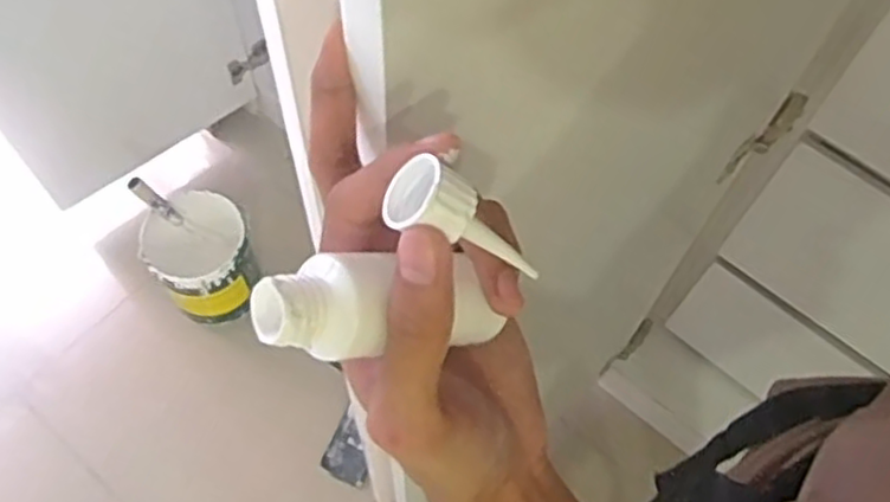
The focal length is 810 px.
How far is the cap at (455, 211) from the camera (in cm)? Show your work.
Opposite edges: (381, 216), (538, 272)
Physical size ~ 4.9 cm
Size in pixels = sqrt((538 - 381)**2 + (272 - 216)**2) = 167 px
Depth = focal length * physical size / size in pixels = 810 * 4.9 / 167 = 23.8 cm
